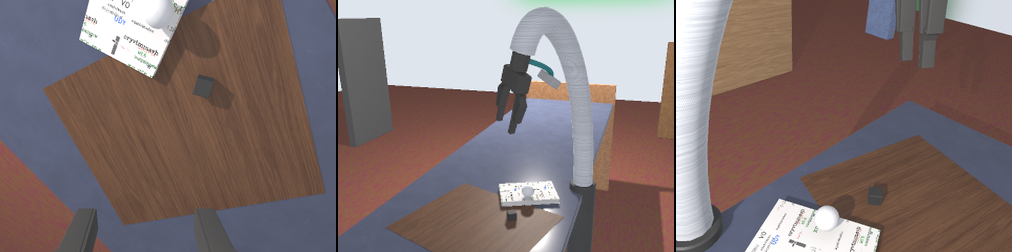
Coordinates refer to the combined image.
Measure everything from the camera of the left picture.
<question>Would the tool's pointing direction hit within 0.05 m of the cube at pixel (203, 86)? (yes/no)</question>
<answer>No.</answer>
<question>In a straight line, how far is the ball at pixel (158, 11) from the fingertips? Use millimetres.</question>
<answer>257 mm.</answer>
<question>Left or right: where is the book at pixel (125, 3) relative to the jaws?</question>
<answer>Left.</answer>
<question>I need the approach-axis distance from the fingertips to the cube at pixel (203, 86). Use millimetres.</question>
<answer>245 mm.</answer>
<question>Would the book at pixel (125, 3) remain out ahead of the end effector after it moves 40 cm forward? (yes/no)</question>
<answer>No.</answer>
